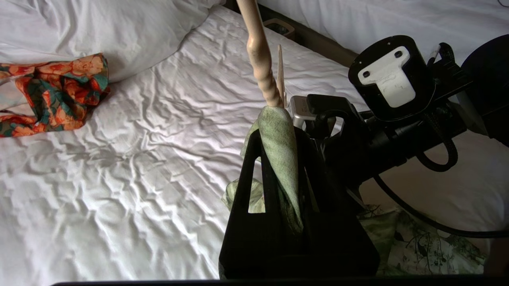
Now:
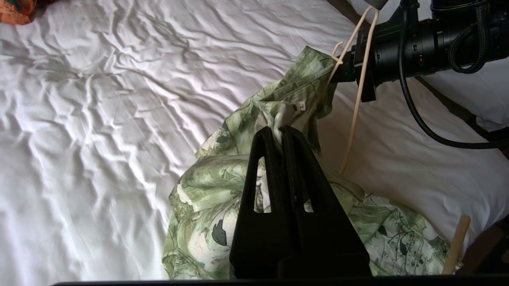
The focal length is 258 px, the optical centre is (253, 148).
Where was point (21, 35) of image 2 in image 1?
[78, 136]
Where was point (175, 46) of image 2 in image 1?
[192, 117]
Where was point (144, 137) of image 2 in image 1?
[181, 196]
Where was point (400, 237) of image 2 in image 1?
[417, 240]
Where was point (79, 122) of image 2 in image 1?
[129, 195]
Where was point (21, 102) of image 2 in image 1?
[85, 188]
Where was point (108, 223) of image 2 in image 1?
[164, 272]
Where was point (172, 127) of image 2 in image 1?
[202, 183]
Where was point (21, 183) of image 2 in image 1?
[94, 252]
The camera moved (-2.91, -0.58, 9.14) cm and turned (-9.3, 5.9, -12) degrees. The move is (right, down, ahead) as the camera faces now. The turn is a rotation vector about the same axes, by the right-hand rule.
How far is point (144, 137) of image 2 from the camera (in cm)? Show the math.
Match in image 1: (181, 196)
Lens distortion: small
Corrected for the turn = (181, 196) rotated by (9.3, -5.9, 12) degrees = (148, 136)
Parallax in x = 148 - 144 = 4 px, too small to triangulate
Estimated depth ≈ 47.8 cm
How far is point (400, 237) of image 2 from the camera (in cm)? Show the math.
Match in image 1: (417, 240)
Lens distortion: small
Corrected for the turn = (417, 240) rotated by (9.3, -5.9, 12) degrees = (359, 218)
Parallax in x = 359 - 400 = -41 px
Pixels from centre = 359 - 253 = 106 px
Depth = (focal length × move right - pixels from centre × move ahead) / parallax = (258 × (-2.91) - 106 × 9.14) / (-41) = (-750.78 - 968.84) / (-41) = -1719.62 / (-41) = 41.9 cm
